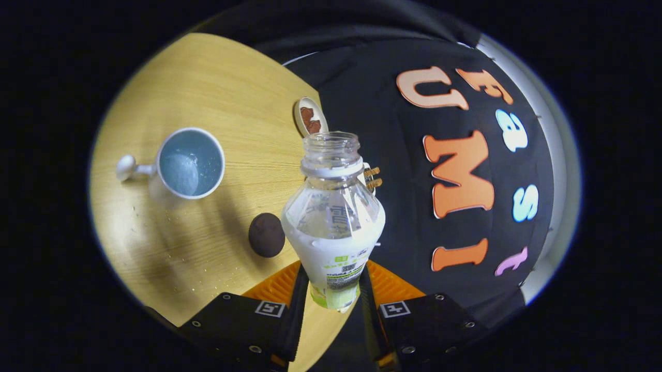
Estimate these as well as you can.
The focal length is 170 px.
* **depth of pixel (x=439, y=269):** 57.5 centimetres
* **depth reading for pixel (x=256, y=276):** 27.1 centimetres
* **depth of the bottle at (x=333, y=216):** 7.9 centimetres
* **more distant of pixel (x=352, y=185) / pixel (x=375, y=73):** Pixel (x=375, y=73)
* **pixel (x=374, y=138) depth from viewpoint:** 65.6 centimetres
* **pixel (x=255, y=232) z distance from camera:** 29.3 centimetres
